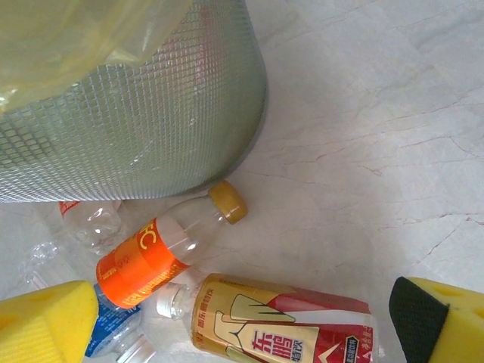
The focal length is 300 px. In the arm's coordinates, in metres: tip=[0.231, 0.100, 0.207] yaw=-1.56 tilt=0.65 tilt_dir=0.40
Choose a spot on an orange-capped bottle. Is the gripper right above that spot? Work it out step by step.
Orange-capped bottle: at (170, 243)
Going straight down, the gripper lands at: (301, 247)
Offset right in the picture ≈ -0.108 m
Offset up in the picture ≈ 0.006 m
Picture right, in the arm's axes = (cos(yaw), sin(yaw)) = (cos(-1.56), sin(-1.56)) = (0.011, -1.000)
Picture up, in the arm's axes = (-sin(yaw), cos(yaw)) = (1.000, 0.011)
Move = offset right × picture right + offset up × picture up = -0.108 × (0.011, -1.000) + 0.006 × (1.000, 0.011) = (0.005, 0.108) m
Target = tip + move = (0.231, 0.100) + (0.005, 0.108) = (0.236, 0.208) m
Length of the move = √(0.005² + 0.108²) = 0.108 m
Lined up (within 0.02 m)? 0.108 ≥ 0.02, so no
